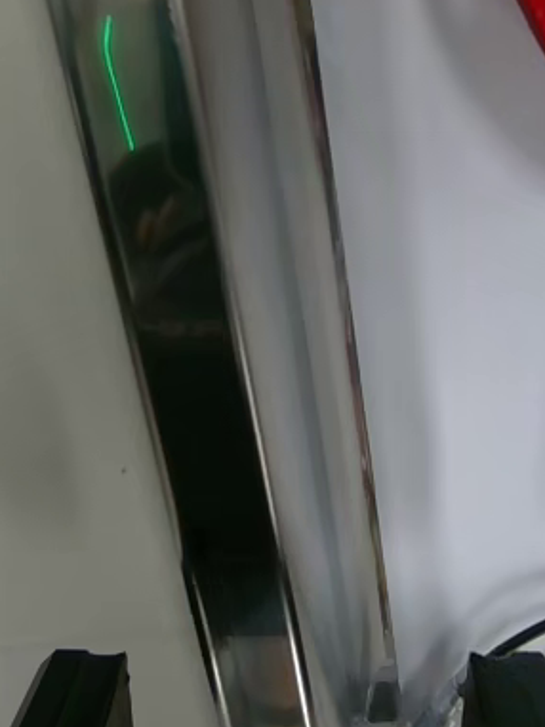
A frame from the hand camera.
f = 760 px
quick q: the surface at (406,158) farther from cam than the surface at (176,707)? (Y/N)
N
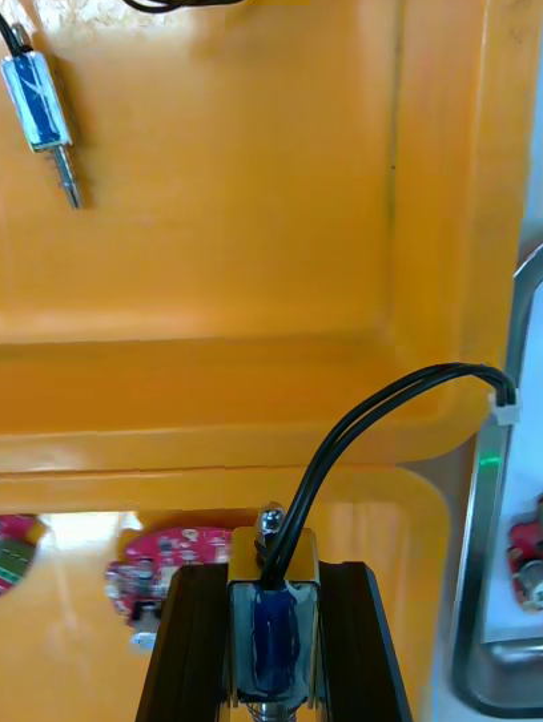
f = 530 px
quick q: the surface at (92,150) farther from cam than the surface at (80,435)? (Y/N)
Y
